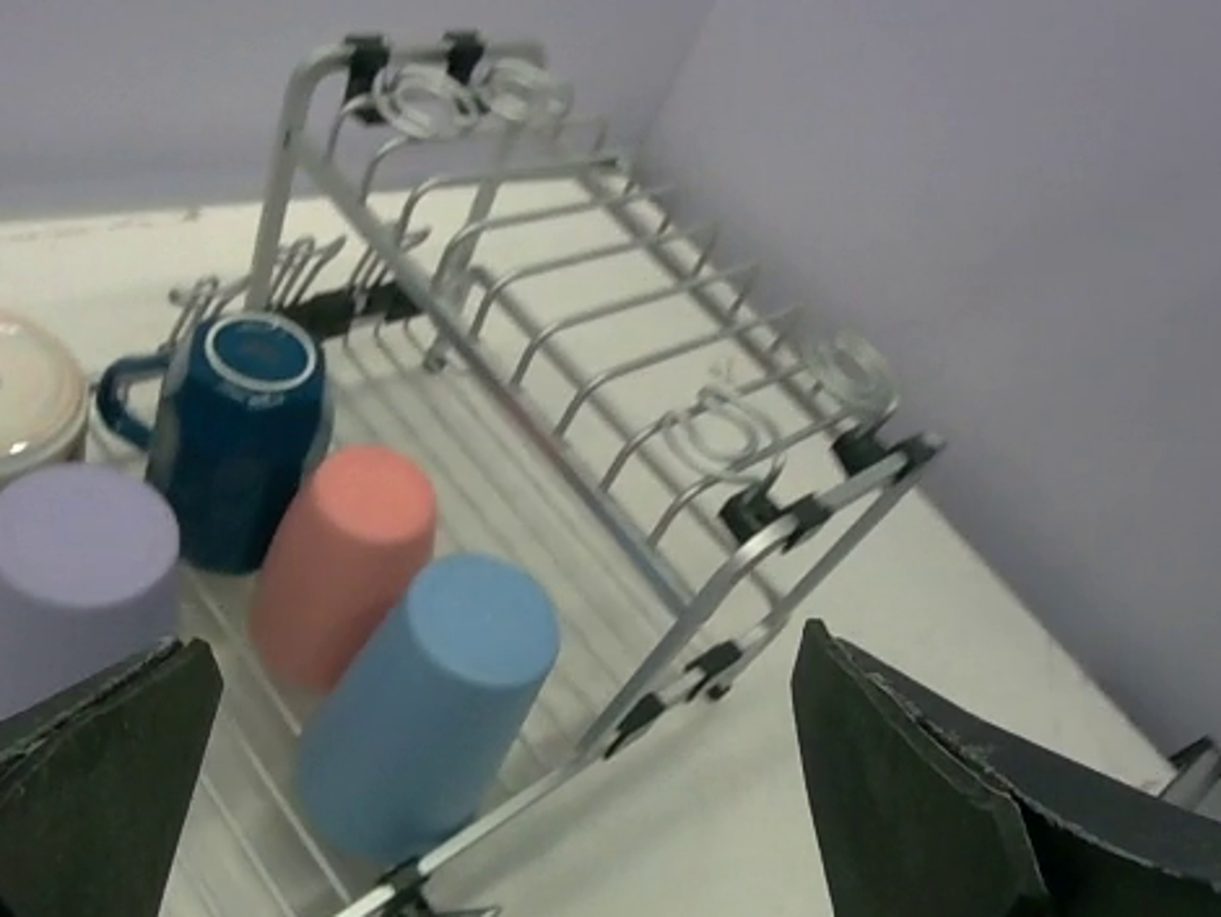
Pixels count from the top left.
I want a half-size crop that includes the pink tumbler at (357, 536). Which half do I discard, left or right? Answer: Right
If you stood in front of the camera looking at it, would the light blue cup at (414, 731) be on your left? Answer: No
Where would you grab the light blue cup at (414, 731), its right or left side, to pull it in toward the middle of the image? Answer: Right
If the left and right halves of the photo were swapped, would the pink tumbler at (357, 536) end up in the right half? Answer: Yes
